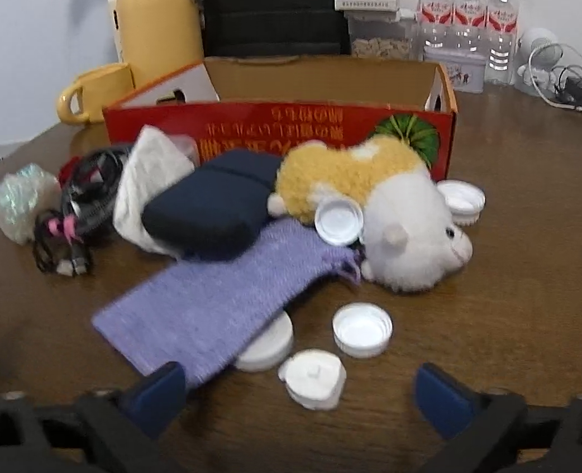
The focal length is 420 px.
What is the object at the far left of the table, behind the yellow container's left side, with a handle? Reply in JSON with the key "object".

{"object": "mug"}

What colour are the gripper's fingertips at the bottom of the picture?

The gripper's fingertips are blue.

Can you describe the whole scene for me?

A brown table holds a plush toy, a purple cloth, a dark pouch, some cables and several white caps, with an open red cardboard box behind them. A yellow mug and a larger yellow container stand at the back left, and clear bottles stand at the back right. Parts of a gripper with blue tips show along the bottom edge.

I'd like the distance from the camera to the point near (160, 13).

The camera is 22.4 inches from the point near (160, 13).

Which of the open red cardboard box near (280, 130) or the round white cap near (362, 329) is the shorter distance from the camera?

That's the round white cap.

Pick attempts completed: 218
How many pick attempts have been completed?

218 pick attempts have been completed.

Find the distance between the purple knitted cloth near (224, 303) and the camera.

The depth is 8.6 inches.

